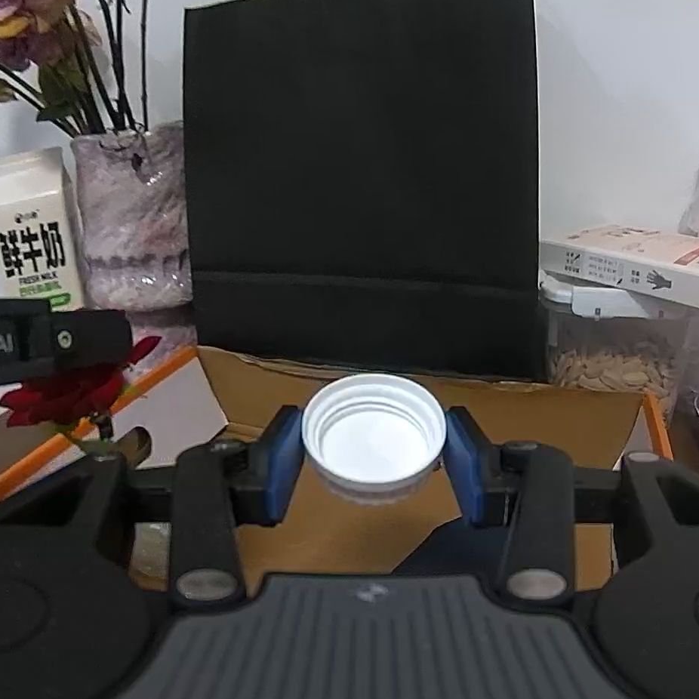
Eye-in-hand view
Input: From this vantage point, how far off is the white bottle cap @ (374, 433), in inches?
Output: Looks like 5.0 inches.
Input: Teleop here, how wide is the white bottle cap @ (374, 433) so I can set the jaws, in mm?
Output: Around 32 millimetres, I'd say.
